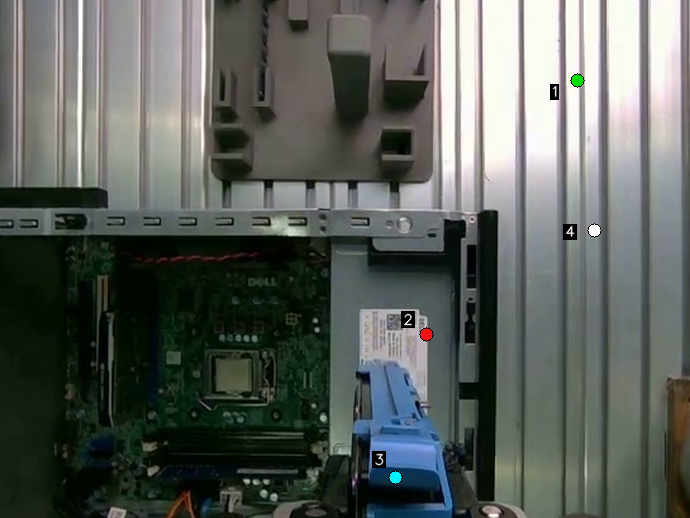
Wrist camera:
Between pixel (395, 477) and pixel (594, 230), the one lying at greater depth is pixel (594, 230).
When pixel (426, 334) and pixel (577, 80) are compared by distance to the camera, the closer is pixel (426, 334).
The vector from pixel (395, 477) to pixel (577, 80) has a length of 18.4 in.
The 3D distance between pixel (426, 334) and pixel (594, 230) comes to 9.9 in.
